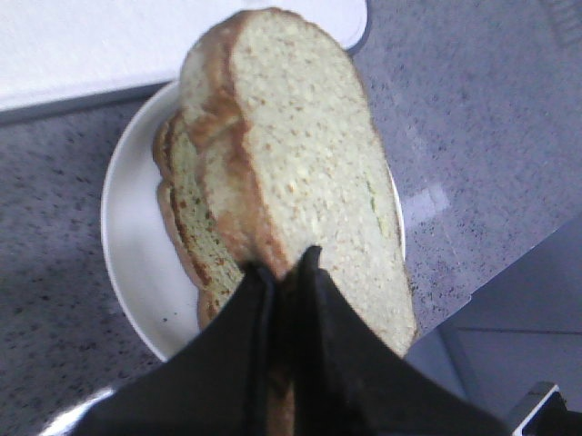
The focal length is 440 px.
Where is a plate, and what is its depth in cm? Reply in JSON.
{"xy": [156, 294], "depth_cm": 22.1}
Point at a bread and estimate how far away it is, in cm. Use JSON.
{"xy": [289, 168], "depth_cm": 12.8}
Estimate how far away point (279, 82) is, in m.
0.13
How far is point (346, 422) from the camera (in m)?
0.06
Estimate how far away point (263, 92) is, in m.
0.12
